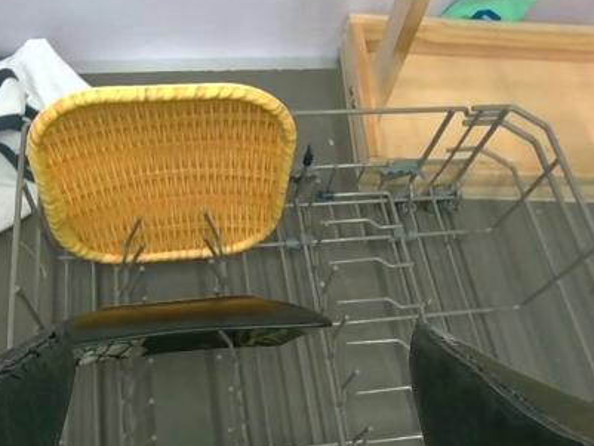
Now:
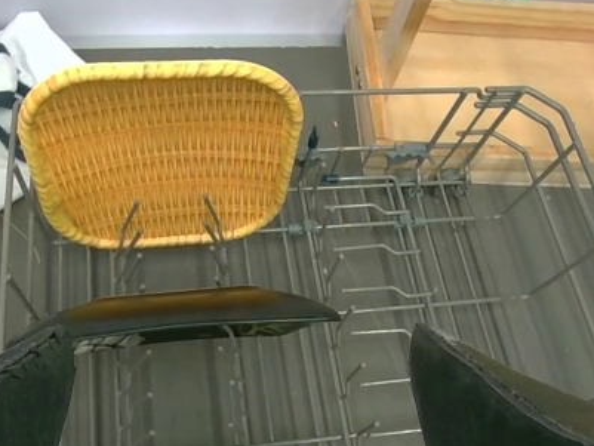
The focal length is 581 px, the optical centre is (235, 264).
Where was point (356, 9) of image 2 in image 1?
[350, 33]
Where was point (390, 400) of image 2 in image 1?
[386, 408]
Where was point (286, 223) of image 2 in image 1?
[283, 237]
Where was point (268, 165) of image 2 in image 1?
[265, 181]
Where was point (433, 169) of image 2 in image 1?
[425, 185]
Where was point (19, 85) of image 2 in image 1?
[27, 108]
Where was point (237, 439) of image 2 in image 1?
[237, 445]
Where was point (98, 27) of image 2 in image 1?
[102, 52]
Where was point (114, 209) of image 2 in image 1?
[118, 225]
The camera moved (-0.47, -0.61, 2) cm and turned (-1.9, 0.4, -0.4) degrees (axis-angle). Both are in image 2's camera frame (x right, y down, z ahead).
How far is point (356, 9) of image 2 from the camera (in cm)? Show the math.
In image 1: (350, 33)
Lens distortion: small
Corrected for the turn = (350, 33) rotated by (1.9, -0.4, 0.4) degrees = (349, 12)
Disparity in x = 349 − 356 = -7 px, too small to triangulate
Depth ≈ 68.6 cm
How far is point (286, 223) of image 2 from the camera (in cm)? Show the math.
In image 1: (283, 237)
Lens distortion: small
Corrected for the turn = (283, 237) rotated by (1.9, -0.4, 0.4) degrees = (279, 218)
Disparity in x = 279 − 286 = -7 px, too small to triangulate
Depth ≈ 58.3 cm
